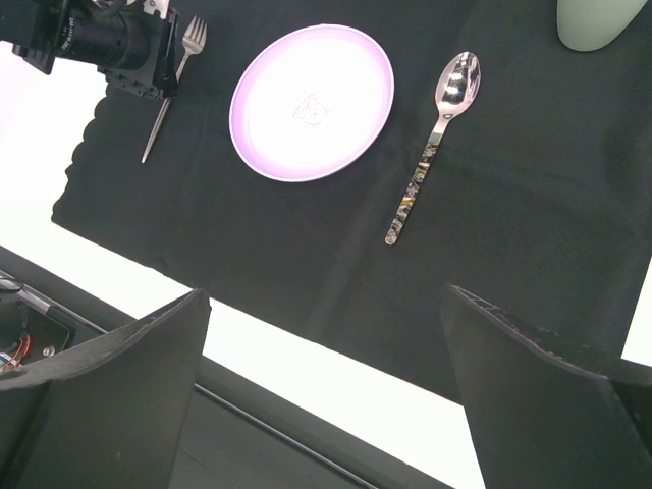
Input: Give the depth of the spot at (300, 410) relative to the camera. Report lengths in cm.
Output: 40.3
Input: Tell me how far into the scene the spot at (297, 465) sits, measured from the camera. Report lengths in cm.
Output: 38.9
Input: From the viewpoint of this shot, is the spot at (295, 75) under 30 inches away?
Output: Yes.
